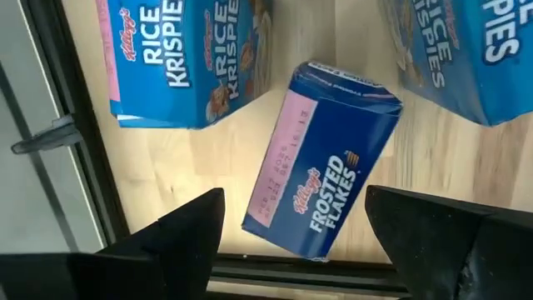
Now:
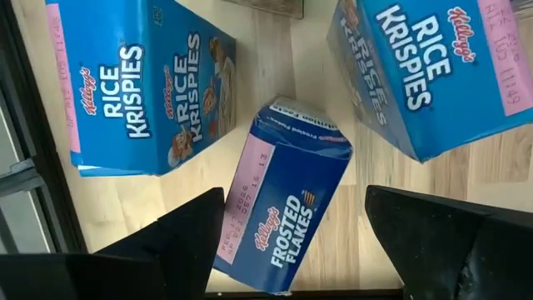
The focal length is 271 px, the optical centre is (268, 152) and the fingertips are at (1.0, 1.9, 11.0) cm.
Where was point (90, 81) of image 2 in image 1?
[130, 23]
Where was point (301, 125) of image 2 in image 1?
[343, 82]
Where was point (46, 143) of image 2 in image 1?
[83, 104]
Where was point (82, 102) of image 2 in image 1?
[121, 46]
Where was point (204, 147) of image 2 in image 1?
[240, 105]
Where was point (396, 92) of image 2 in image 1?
[471, 40]
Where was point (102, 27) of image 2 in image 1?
out of view
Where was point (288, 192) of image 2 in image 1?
[330, 152]
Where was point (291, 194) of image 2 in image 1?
[334, 154]
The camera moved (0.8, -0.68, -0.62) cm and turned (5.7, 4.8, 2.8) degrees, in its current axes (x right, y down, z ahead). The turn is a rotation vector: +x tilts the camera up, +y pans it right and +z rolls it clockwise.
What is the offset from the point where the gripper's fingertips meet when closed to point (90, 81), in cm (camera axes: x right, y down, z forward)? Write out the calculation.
Match in image 1: (130, 23)
Lens distortion: small
With the camera's turn undone = (130, 23) rotated by (-5.7, -4.8, -2.8) degrees = (101, 57)
Disparity in y = 57 - 81 = -24 px
Pixels from centre = 57 - 152 = -95 px
Depth = (focal length × move down - pixels from centre × move ahead) / disparity = (271 × (-0.68) - (-95) × (-0.62)) / (-24) = (-184.28 - 58.9) / (-24) = -243.18 / (-24) = 10.1 cm
Right of the camera ≈ -6.8 cm
Down from the camera ≈ -2.7 cm
Offset = (right, down, depth) - fingertips = (-6.8, -2.7, 10.1) - (1.0, 1.9, 11.0) = (-7.8, -4.6, -0.9) cm
If I closed now, would that point be between the fingertips? no
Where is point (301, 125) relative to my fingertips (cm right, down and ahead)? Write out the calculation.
Match in image 1: (343, 82)
Lens distortion: small
With the camera's turn undone = (343, 82) rotated by (-5.7, -4.8, -2.8) degrees = (315, 108)
Disparity in y = 108 - 125 = -17 px
Pixels from centre = 108 - 152 = -44 px
Depth = (focal length × move down - pixels from centre × move ahead) / disparity = (271 × (-0.68) - (-44) × (-0.62)) / (-17) = (-184.28 - 27.28) / (-17) = -211.56 / (-17) = 12.4 cm
Right of the camera = (x - centre x) × depth / focal length = (301 - 268) × 12.4 / 271 = 1.5 cm
Down from the camera = (y - centre y) × depth / focal length = (125 - 152) × 12.4 / 271 = -1.2 cm
Offset = (right, down, depth) - fingertips = (1.5, -1.2, 12.4) - (1.0, 1.9, 11.0) = (0.5, -3.1, 1.4) cm
If I closed now, would that point be between the fingertips? no
